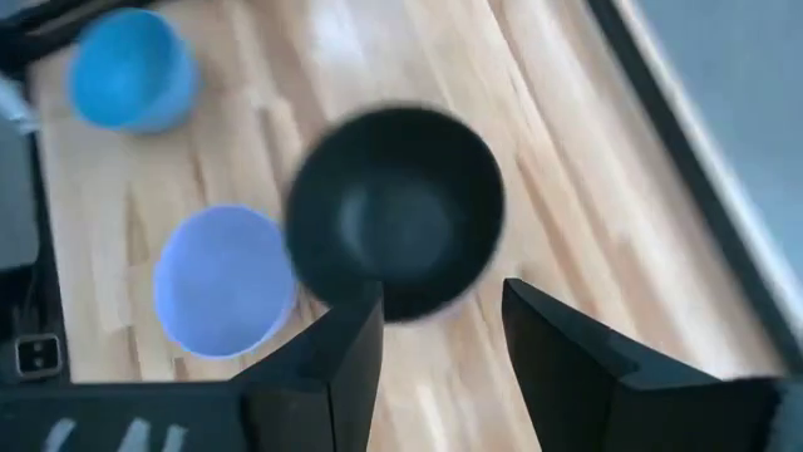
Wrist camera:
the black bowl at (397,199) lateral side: Left
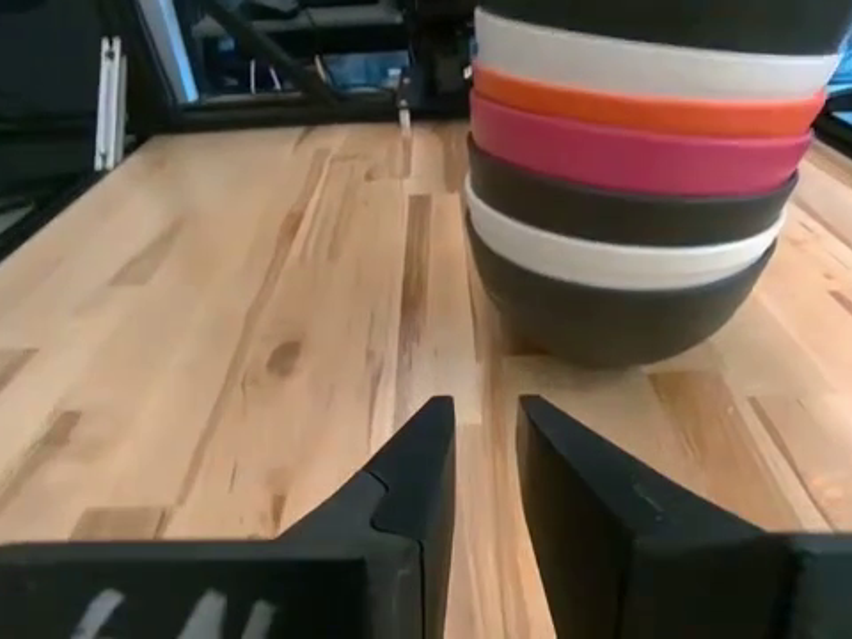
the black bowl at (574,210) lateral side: Right
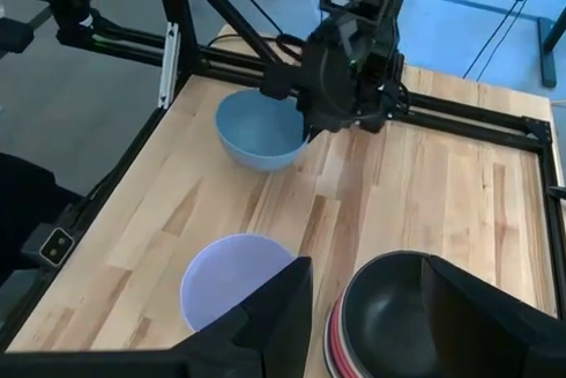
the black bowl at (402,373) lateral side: Right
